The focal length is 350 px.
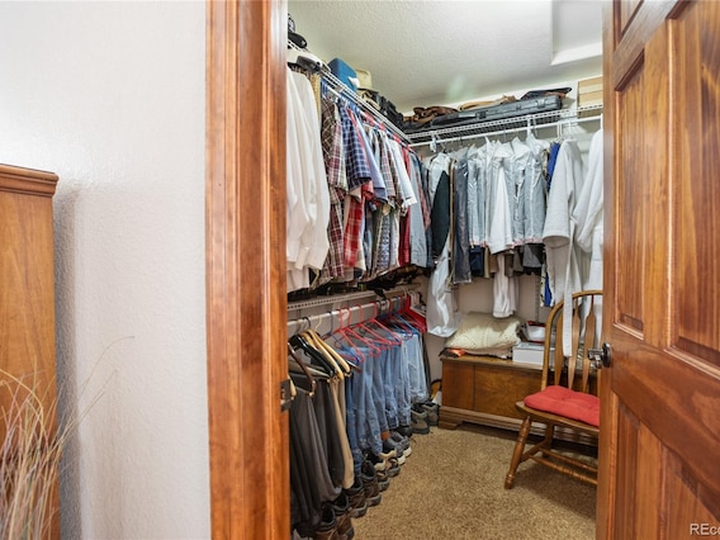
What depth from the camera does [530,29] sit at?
75.5 inches

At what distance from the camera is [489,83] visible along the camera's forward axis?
8.21 ft

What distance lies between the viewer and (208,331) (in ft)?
1.87

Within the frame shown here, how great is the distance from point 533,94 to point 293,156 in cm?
197

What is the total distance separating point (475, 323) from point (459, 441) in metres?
0.79

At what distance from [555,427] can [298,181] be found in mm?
2138

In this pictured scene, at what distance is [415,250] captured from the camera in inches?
85.2

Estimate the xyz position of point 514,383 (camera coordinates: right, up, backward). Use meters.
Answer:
(0.97, -0.71, -2.19)

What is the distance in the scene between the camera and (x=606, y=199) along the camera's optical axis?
89cm

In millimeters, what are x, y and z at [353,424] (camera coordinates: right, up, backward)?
(-29, -689, -1572)

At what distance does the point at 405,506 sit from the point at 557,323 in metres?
1.29

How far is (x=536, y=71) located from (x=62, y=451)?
2.95 metres

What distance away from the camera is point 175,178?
0.63 m

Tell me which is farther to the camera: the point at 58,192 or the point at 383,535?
the point at 383,535

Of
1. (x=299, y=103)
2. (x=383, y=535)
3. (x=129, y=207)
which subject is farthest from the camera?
(x=383, y=535)

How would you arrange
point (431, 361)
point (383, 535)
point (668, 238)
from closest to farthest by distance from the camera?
1. point (668, 238)
2. point (383, 535)
3. point (431, 361)

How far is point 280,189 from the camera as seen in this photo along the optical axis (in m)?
0.63

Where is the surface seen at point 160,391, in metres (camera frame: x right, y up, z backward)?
(-0.36, -0.22, -0.65)

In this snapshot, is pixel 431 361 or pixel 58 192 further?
pixel 431 361

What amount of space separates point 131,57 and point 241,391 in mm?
647

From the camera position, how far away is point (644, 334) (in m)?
0.65

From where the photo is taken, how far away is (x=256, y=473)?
59 centimetres
